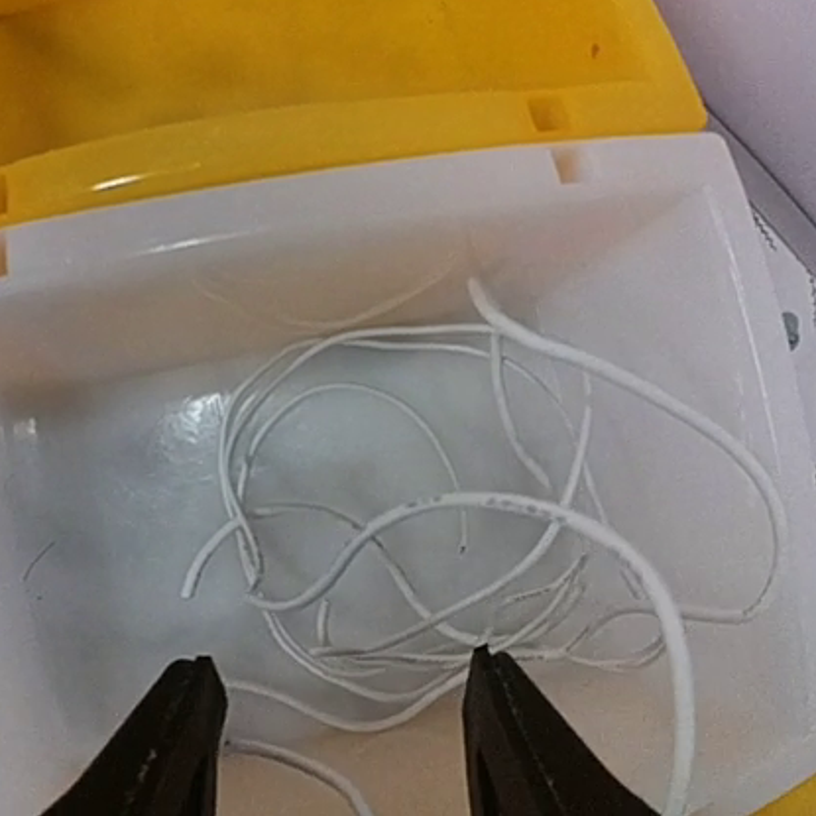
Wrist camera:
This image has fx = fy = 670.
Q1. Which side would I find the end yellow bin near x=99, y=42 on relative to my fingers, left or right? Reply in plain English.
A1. Hmm, left.

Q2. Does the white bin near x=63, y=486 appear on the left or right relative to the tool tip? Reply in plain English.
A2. Easy: left.

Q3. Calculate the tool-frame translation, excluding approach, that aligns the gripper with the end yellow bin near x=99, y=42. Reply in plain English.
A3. It's 6.9 centimetres to the left and 9.3 centimetres up in the gripper's frame.

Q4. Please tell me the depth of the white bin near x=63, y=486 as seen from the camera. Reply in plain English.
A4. Its depth is about 15.3 centimetres.

